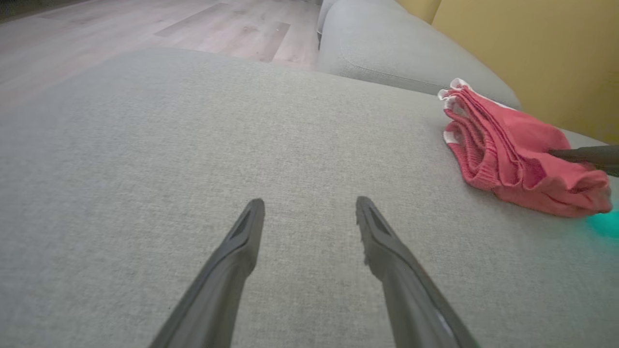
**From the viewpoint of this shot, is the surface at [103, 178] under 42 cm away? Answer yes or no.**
yes

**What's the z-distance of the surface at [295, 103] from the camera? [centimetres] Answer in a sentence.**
Measured from the camera, the surface at [295, 103] is 29 cm away.

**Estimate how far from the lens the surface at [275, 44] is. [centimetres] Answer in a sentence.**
In this image, the depth of the surface at [275, 44] is roughly 163 cm.

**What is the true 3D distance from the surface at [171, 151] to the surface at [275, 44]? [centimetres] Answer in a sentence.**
The distance from the surface at [171, 151] to the surface at [275, 44] is 172 cm.

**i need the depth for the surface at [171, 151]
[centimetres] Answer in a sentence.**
The distance between the lens and the surface at [171, 151] is 20 cm.

